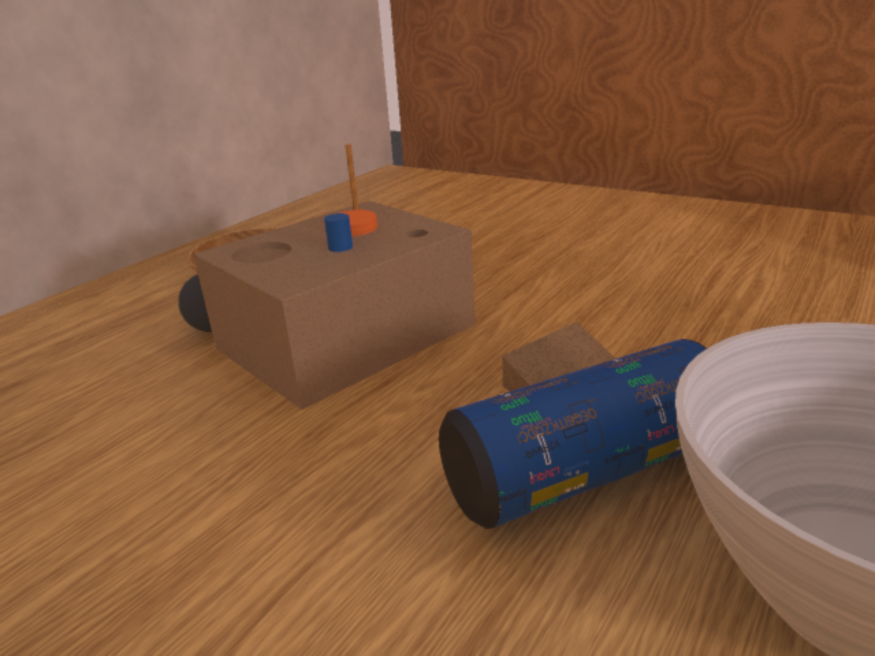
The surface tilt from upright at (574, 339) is 67 degrees.
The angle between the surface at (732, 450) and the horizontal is 61 degrees.
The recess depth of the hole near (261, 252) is 0.2 inches.
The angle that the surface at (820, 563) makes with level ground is 80 degrees.
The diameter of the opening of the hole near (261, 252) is 1.5 inches.
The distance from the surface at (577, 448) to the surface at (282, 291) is 7.2 inches.
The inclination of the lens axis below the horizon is 27 degrees.
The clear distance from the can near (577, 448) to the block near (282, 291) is 4.2 inches.
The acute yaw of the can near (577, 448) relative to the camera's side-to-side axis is 24 degrees.
